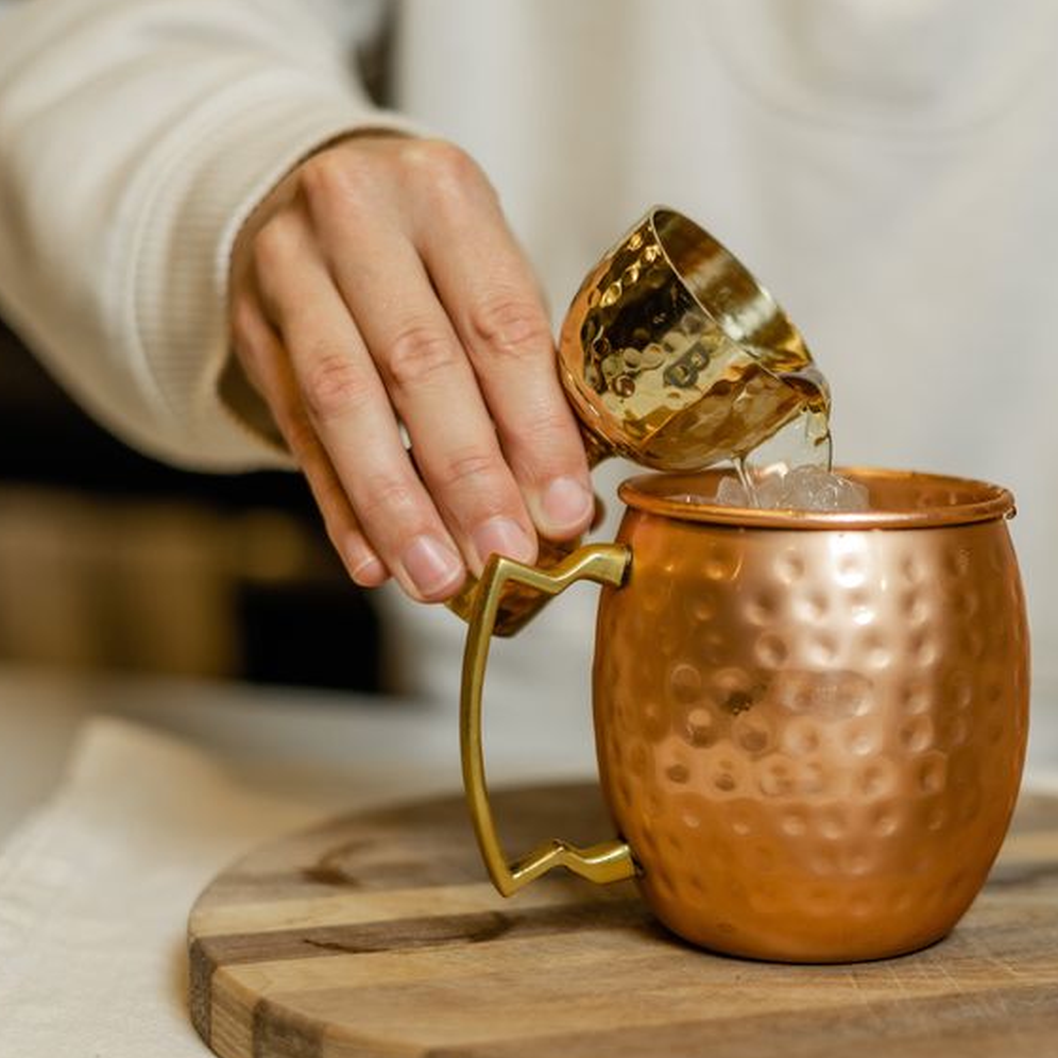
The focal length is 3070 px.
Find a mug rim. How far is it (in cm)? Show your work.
Pixel: (921, 514)
Opposite edges: (618, 495), (1015, 503)
Span in pixels = sqrt((1015 - 618)^2 + (503 - 495)^2) = 397 px
Physical span: about 8.2 cm
Distance from the camera = focal length * physical span / span in pixels = 3070 * 8.2 / 397 = 63.4 cm
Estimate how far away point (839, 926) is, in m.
0.62
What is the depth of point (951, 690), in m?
0.62
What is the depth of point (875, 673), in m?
0.61
